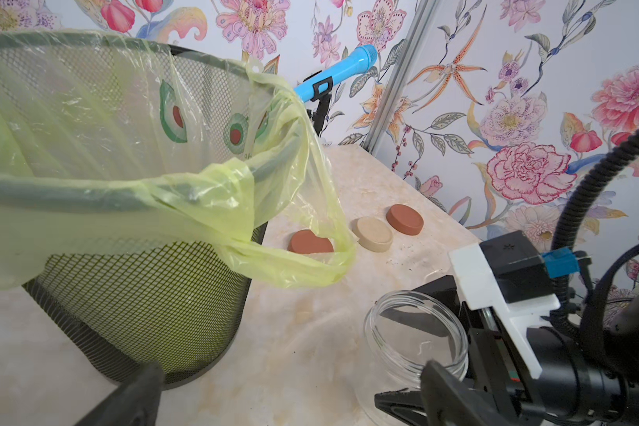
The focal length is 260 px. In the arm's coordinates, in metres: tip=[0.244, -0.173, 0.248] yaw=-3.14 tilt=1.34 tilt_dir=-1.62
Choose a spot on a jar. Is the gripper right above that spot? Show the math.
Jar: pixel (404, 316)
Going straight down, the gripper lands: below the picture
Offset right in the picture ≈ 0.117 m
Offset up in the picture ≈ 0.089 m
Picture right, in the arm's axes = (cos(yaw), sin(yaw)) = (cos(-3.14), sin(-3.14)) = (-1.000, -0.002)
Picture up, in the arm's axes = (-sin(yaw), cos(yaw)) = (0.002, -1.000)
Move = offset right * picture right + offset up * picture up = 0.117 * (-1.000, -0.002) + 0.089 * (0.002, -1.000) = (-0.117, -0.089) m
Goal = tip + move = (0.244, -0.173) + (-0.117, -0.089) = (0.127, -0.262) m
Length of the move = sqrt((-0.117)^2 + (-0.089)^2) = 0.147 m
Lined up (within 0.02 m)? 0.147 >= 0.02, so no
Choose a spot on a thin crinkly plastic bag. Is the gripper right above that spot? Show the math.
Thin crinkly plastic bag: pixel (97, 144)
Going straight down, the gripper lands: below the picture
Offset right in the picture ≈ -0.184 m
Offset up in the picture ≈ 0.204 m
Picture right, in the arm's axes = (cos(yaw), sin(yaw)) = (cos(-3.14), sin(-3.14)) = (-1.000, -0.002)
Picture up, in the arm's axes = (-sin(yaw), cos(yaw)) = (0.002, -1.000)
Move = offset right * picture right + offset up * picture up = -0.184 * (-1.000, -0.002) + 0.204 * (0.002, -1.000) = (0.184, -0.204) m
Goal = tip + move = (0.244, -0.173) + (0.184, -0.204) = (0.428, -0.377) m
Length of the move = sqrt(0.184^2 + (-0.204)^2) = 0.275 m
Lined up (within 0.02 m)? 0.275 >= 0.02, so no
